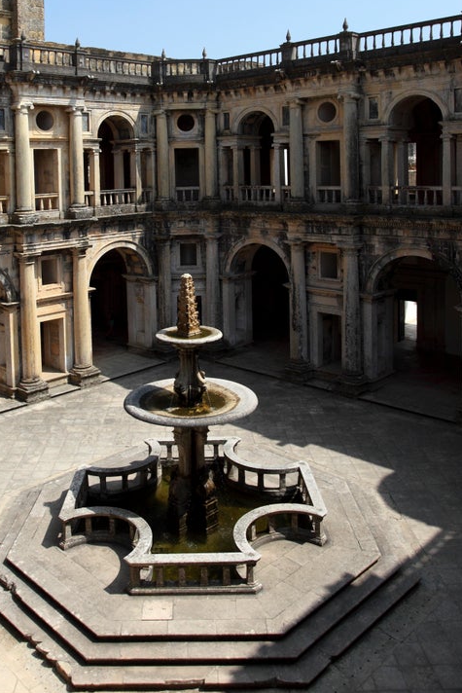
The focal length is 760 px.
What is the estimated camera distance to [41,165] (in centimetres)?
3105

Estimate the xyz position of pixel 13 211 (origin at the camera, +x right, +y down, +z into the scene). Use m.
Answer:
(-8.59, -5.30, 29.17)

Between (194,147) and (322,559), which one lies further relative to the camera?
(194,147)

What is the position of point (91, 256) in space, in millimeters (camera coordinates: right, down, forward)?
(-5997, -3881, 32263)

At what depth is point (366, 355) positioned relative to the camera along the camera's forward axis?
30.5 meters

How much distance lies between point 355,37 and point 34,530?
2092 centimetres

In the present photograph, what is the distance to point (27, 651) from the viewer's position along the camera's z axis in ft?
51.0

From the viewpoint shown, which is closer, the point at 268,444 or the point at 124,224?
the point at 268,444

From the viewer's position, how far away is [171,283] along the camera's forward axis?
3571 centimetres

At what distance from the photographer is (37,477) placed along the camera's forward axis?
23.0m

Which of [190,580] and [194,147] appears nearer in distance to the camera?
[190,580]

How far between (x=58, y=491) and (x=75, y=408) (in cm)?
803

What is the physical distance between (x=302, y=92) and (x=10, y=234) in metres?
13.0

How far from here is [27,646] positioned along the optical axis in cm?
1568

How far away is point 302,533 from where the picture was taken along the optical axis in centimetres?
1894

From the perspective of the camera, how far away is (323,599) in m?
16.4

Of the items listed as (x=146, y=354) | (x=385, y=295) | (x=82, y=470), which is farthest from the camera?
(x=146, y=354)

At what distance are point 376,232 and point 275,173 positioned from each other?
19.9ft

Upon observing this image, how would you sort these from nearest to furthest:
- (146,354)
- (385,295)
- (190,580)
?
(190,580) → (385,295) → (146,354)

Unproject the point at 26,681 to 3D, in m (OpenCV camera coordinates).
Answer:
(-3.88, 6.32, 14.71)

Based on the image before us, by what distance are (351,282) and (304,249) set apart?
2727 millimetres

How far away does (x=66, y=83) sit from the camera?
2950 cm

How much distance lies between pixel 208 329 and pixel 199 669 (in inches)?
324
